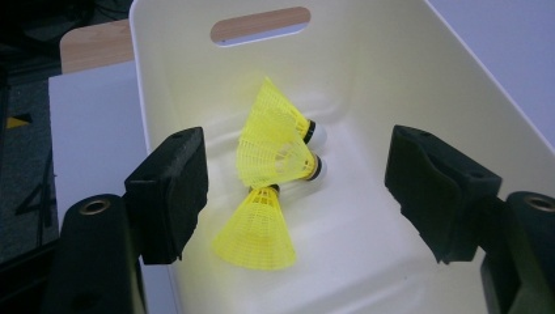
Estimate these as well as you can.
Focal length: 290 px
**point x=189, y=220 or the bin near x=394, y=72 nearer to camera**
Point x=189, y=220 is nearer.

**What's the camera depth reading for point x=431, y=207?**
Depth: 0.083 m.

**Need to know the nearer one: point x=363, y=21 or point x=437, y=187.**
Point x=437, y=187 is in front.

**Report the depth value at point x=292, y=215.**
About 0.262 m.

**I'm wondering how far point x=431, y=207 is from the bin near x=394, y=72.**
~0.169 m

